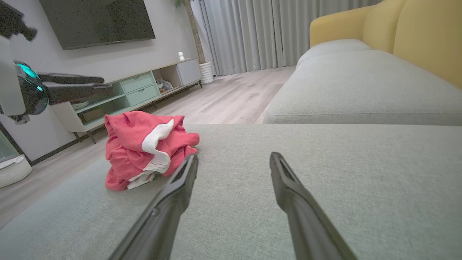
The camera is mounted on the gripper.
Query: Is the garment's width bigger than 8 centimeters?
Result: Yep
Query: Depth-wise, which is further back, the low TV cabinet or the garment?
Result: The low TV cabinet
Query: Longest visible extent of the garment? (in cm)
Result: Around 16 centimeters
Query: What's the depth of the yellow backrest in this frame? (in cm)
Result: Around 81 centimeters
